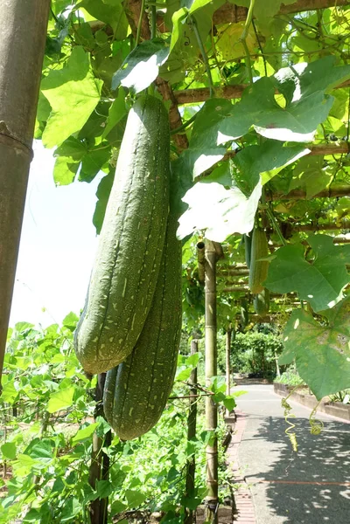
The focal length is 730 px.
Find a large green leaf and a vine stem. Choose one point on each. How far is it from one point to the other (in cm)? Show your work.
Large green leaf: pixel (70, 97), depth ~ 153.2 cm
Vine stem: pixel (203, 55), depth ~ 152.2 cm
Gap in the image plane ~ 29.1 cm
Depth gap = 153.2 - 152.2 = 1.0 cm
Total distance = sqrt(gap in the image plane**2 + depth gap**2) = sqrt(29.1**2 + 1.0**2) = 29.1 cm
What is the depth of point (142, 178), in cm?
141.4
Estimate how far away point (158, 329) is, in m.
1.446
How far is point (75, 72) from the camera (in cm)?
150.8
